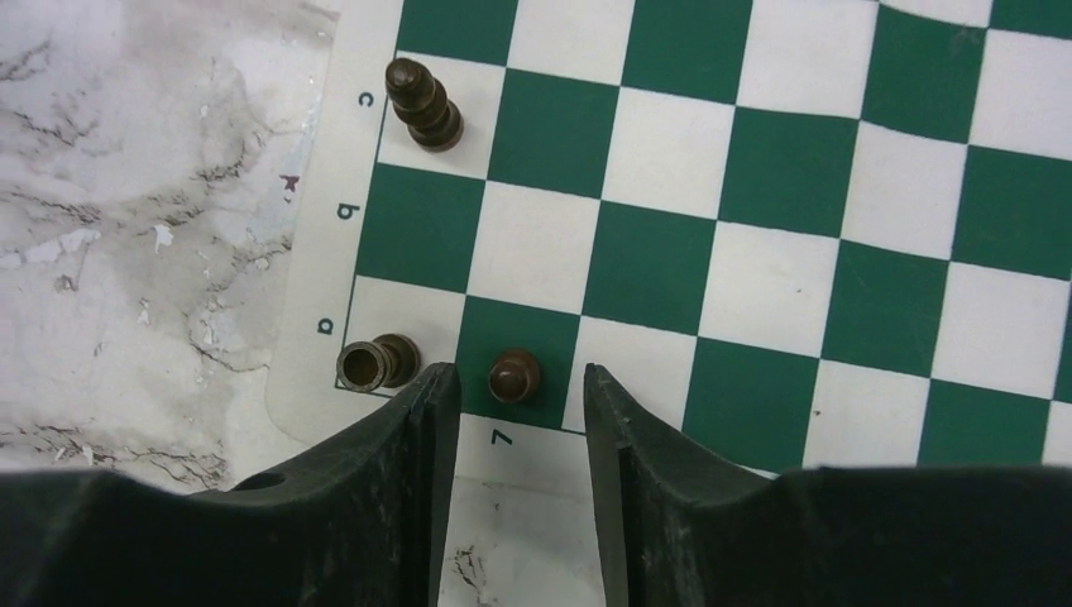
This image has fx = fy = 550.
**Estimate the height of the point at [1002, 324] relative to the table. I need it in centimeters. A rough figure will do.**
About 0 cm.

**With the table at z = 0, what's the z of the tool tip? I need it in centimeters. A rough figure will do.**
About 3 cm.

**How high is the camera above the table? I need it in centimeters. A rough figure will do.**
About 18 cm.

